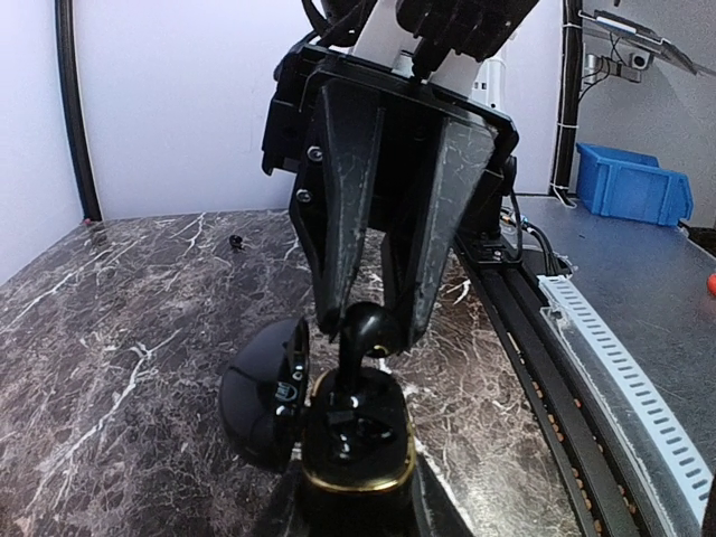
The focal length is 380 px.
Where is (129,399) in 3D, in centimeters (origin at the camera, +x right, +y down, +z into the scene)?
(-18.2, 10.7, 27.0)

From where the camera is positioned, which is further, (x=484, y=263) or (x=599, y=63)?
(x=599, y=63)

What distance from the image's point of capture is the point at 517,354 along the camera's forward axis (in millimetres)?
316

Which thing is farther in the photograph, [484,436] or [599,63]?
[599,63]

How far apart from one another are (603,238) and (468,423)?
453 mm

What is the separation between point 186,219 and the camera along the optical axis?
0.638 metres

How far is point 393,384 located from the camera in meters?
0.092

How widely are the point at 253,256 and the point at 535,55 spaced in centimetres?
62.9

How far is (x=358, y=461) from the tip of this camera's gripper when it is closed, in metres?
0.027

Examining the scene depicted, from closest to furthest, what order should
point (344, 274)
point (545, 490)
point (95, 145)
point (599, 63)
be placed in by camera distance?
point (344, 274), point (545, 490), point (599, 63), point (95, 145)

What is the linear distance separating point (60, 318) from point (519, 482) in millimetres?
492

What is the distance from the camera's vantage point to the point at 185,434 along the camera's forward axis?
245 millimetres

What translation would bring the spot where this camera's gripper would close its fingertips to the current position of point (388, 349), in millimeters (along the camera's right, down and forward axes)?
(8, -33, 7)

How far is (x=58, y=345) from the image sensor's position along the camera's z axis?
0.325m

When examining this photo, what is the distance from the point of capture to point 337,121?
0.373 feet

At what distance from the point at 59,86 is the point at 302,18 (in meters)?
0.526

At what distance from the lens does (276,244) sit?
1.740 feet

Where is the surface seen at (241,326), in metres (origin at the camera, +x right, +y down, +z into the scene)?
(-0.106, 0.055, 0.364)

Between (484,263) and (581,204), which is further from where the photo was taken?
(581,204)

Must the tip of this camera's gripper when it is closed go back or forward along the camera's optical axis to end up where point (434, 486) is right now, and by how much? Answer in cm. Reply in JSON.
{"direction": "back", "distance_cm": 1.9}

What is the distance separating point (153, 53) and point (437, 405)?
0.757 m

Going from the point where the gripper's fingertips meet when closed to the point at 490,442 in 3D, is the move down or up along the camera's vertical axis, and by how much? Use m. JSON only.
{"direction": "down", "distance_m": 0.065}

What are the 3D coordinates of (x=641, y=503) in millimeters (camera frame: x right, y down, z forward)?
(191, 152, 166)

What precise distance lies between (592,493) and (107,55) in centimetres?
95.9

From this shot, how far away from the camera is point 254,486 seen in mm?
211

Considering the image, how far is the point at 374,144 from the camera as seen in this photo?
4.48 inches

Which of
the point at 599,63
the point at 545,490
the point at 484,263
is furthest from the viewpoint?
the point at 599,63
